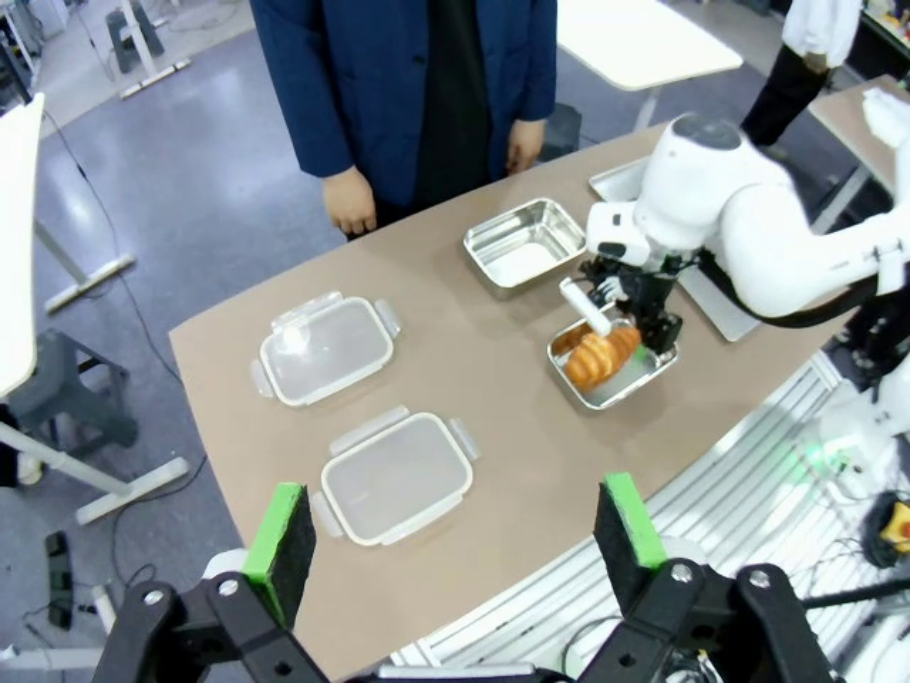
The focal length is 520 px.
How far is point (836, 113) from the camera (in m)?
1.399
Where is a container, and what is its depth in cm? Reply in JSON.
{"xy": [535, 238], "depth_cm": 87.4}
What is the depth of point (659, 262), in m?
0.524
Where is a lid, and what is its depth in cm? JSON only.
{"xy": [330, 342], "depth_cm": 76.4}
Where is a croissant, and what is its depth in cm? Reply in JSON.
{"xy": [599, 356], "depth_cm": 72.3}
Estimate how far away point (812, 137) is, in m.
2.561
